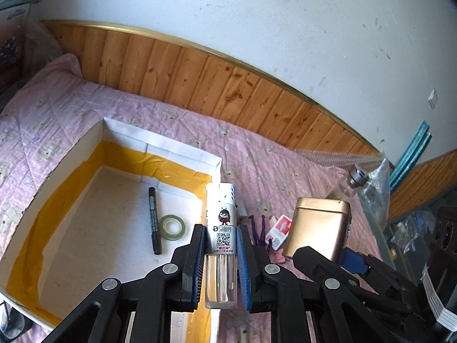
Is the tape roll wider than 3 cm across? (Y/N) Y.
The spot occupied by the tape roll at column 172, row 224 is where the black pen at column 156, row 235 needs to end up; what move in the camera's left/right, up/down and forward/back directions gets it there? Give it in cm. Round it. 2 to the right, then 1 up, then 3 forward
